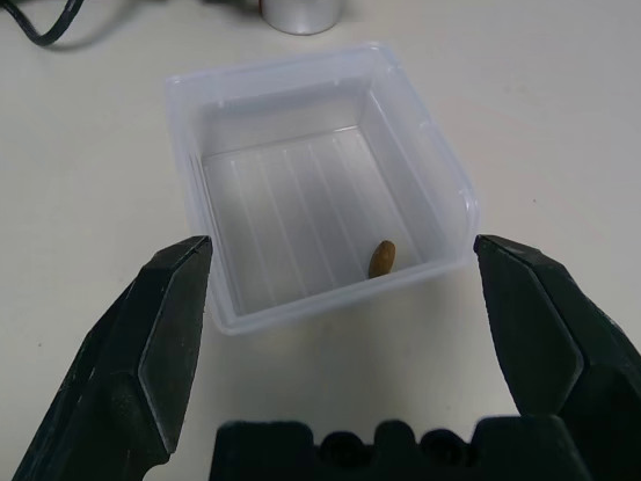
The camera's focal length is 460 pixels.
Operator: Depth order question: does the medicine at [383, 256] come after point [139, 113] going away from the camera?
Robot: no
